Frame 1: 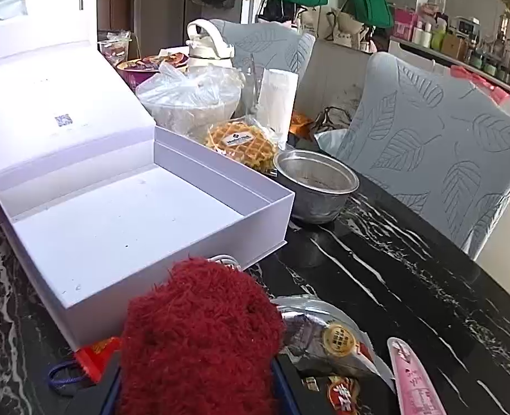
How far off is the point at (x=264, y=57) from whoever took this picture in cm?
84.6 centimetres.
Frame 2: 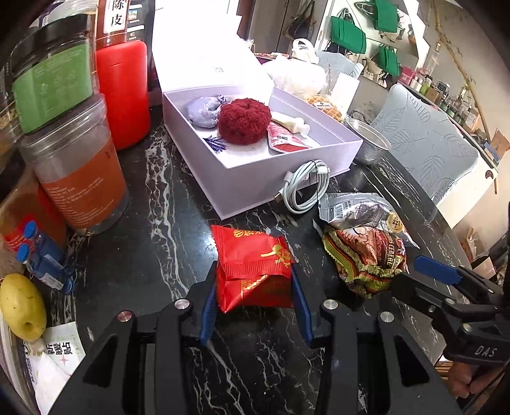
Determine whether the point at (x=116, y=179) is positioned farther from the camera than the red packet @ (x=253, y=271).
Yes.
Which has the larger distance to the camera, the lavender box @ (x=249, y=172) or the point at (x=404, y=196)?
The point at (x=404, y=196).
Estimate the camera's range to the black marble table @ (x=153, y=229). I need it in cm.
16.2 centimetres.
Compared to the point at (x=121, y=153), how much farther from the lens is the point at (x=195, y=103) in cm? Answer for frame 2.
4.4 centimetres.
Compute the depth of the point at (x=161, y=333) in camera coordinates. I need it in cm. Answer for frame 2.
5.8 centimetres.
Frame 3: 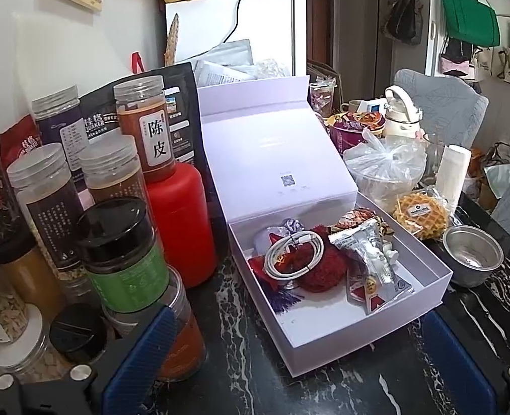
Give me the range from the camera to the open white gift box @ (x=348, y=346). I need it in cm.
29.9 centimetres.
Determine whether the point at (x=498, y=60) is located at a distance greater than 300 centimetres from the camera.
No.
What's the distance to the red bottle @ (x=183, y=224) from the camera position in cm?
36.4 centimetres.
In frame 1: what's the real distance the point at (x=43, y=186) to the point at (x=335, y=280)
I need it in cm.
32.6 centimetres.
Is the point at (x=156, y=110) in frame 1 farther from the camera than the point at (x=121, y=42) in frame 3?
No.
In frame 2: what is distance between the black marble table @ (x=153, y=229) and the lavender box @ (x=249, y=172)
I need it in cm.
10.0 centimetres.
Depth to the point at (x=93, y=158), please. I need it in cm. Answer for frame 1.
37.2 centimetres.
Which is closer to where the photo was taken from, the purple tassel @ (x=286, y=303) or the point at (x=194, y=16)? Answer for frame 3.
The purple tassel @ (x=286, y=303).
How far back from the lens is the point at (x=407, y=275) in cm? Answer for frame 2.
9.8 centimetres.
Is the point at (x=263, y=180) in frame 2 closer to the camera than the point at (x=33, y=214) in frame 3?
Yes.
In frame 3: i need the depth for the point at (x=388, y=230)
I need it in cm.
40.5 centimetres.
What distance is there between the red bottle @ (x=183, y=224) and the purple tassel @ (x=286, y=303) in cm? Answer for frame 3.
16.1 centimetres.
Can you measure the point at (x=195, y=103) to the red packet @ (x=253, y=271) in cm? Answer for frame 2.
28.3 centimetres.
